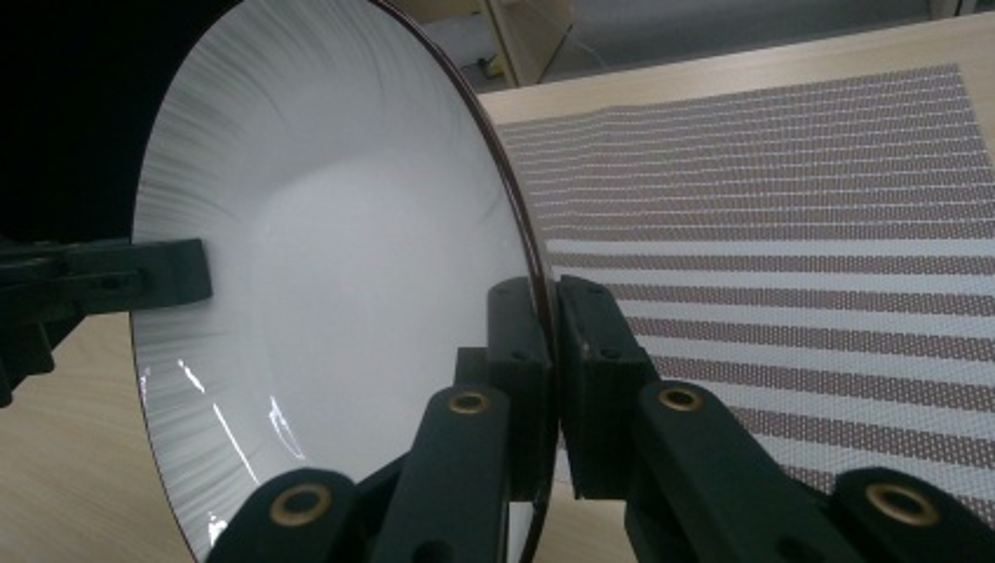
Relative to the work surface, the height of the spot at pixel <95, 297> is 152 mm.
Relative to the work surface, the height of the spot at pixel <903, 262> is 0 mm.
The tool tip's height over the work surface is 144 mm.
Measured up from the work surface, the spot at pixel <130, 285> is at 149 mm.
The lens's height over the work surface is 227 mm.
